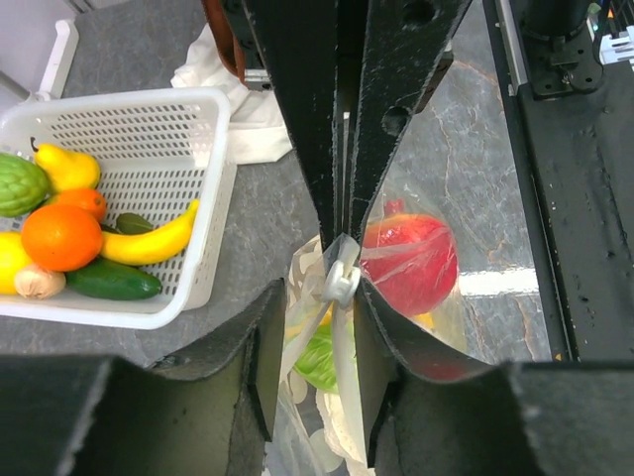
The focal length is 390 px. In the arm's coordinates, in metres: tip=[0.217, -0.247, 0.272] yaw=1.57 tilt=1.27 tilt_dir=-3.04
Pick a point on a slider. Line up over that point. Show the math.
Slider: pixel (340, 283)
Spot straight below the gripper: (399, 350)
Error right in the picture ≈ 0.012 m, after correcting for the viewing angle (in raw pixels, the point is left of the landing spot)
Error up in the picture ≈ -0.002 m
Picture right, in the arm's axes = (cos(yaw), sin(yaw)) = (cos(1.57), sin(1.57)) = (0.001, 1.000)
Picture up, in the arm's axes = (-sin(yaw), cos(yaw)) = (-1.000, 0.001)
Move = error right * picture right + error up * picture up = 0.012 * (0.001, 1.000) + (-0.002) * (-1.000, 0.001) = (0.002, 0.012) m
Target = tip + move = (0.217, -0.247) + (0.002, 0.012) = (0.219, -0.235) m
Length of the move = sqrt(0.002^2 + 0.012^2) = 0.012 m
Lined up already (within 0.02 m)? 0.012 < 0.02, so yes
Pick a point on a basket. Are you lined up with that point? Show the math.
Basket: pixel (149, 98)
Spot straight below the gripper: (399, 350)
Error right in the picture ≈ -0.251 m
Error up in the picture ≈ 0.275 m
Picture right, in the arm's axes = (cos(yaw), sin(yaw)) = (cos(1.57), sin(1.57)) = (0.001, 1.000)
Picture up, in the arm's axes = (-sin(yaw), cos(yaw)) = (-1.000, 0.001)
Move = error right * picture right + error up * picture up = -0.251 * (0.001, 1.000) + 0.275 * (-1.000, 0.001) = (-0.275, -0.251) m
Target = tip + move = (0.217, -0.247) + (-0.275, -0.251) = (-0.058, -0.498) m
Length of the move = sqrt((-0.275)^2 + (-0.251)^2) = 0.372 m
Lined up (within 0.02 m)? 0.372 >= 0.02, so no
